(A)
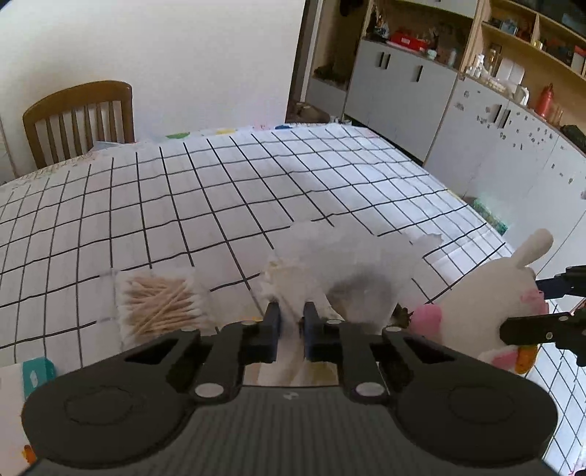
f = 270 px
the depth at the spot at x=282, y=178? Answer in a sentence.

Relative to the camera, the spot at x=282, y=178 sits at a depth of 34.9 centimeters.

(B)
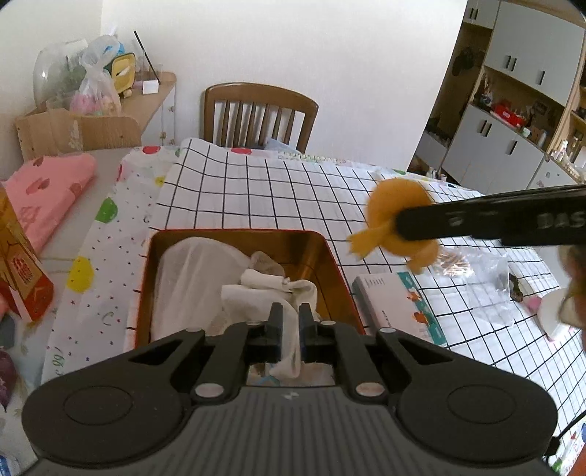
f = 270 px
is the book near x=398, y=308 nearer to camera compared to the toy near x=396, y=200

No.

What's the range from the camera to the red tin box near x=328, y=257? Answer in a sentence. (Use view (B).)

The range from the camera to the red tin box near x=328, y=257 is 28.0 centimeters.

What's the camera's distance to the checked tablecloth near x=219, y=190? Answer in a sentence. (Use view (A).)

The range from the camera to the checked tablecloth near x=219, y=190 is 31.1 centimeters.

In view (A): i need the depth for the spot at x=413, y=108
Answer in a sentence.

From where the picture was taken, the spot at x=413, y=108 is about 177.7 centimeters away.

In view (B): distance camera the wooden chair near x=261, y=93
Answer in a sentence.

Measured from the camera, the wooden chair near x=261, y=93 is 94.6 centimeters away.

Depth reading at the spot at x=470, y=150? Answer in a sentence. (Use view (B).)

The spot at x=470, y=150 lies at roughly 211.4 centimeters from the camera.

